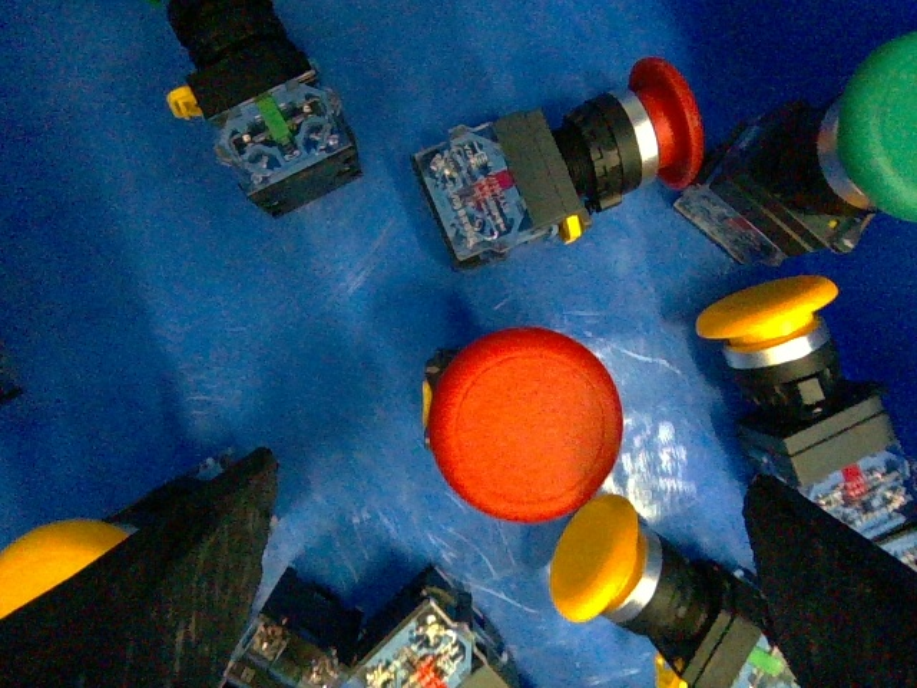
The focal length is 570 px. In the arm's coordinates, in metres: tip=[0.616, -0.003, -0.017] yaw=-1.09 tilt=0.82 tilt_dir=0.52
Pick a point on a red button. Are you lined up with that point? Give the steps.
Red button: pixel (523, 422)
Going straight down, the gripper lands at: (506, 474)
Gap right in the image ≈ 0.003 m
Gap up in the image ≈ 0.010 m
Image right, in the arm's axes = (cos(yaw), sin(yaw)) = (cos(-1.09), sin(-1.09)) = (0.462, -0.887)
Image up, in the arm's axes = (-sin(yaw), cos(yaw)) = (0.887, 0.462)
Move = gap right * image right + gap up * image up = 0.003 * (0.462, -0.887) + 0.010 * (0.887, 0.462) = (0.010, 0.002) m
New position = tip + move = (0.616, -0.003) + (0.010, 0.002) = (0.626, -0.001) m
Distance to move = sqrt(0.010^2 + 0.002^2) = 0.010 m
Lined up (within 0.02 m)? 0.010 < 0.02, so yes
